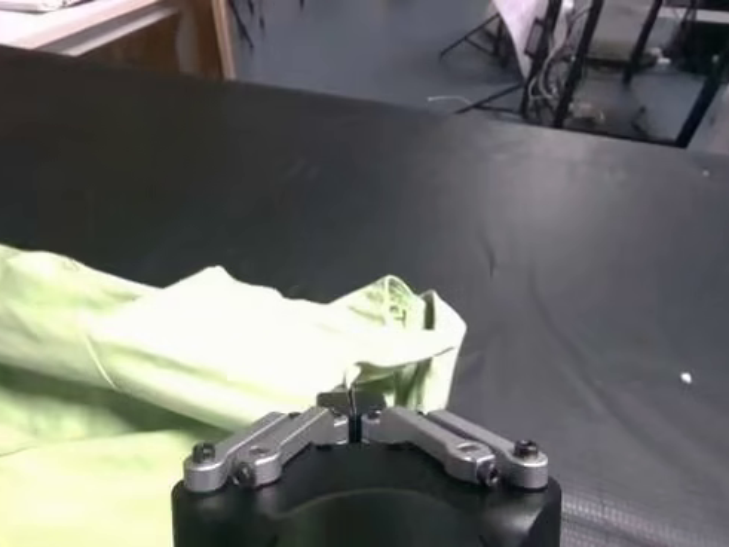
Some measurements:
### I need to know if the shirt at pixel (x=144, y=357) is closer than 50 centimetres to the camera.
Yep.

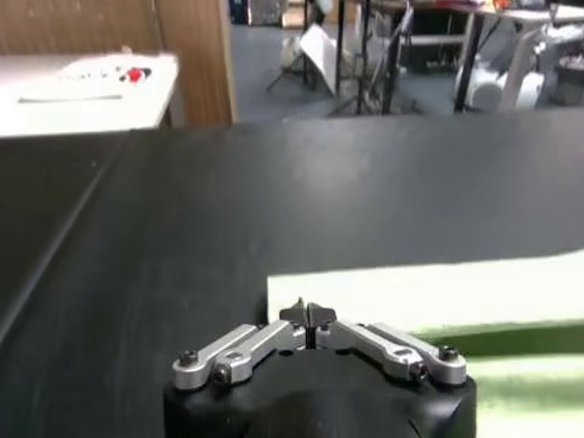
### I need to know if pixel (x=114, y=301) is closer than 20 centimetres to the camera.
Nope.

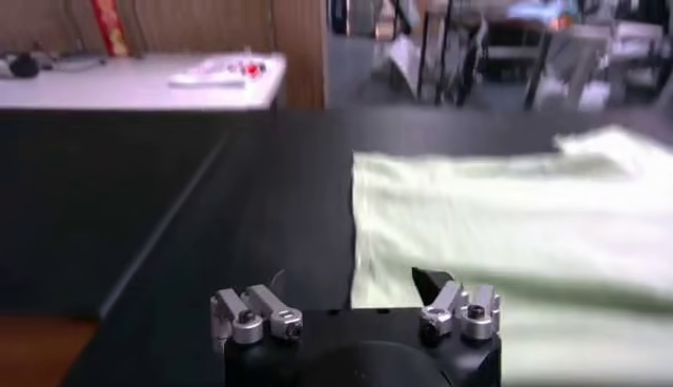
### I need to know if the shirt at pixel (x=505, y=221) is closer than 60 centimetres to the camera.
Yep.

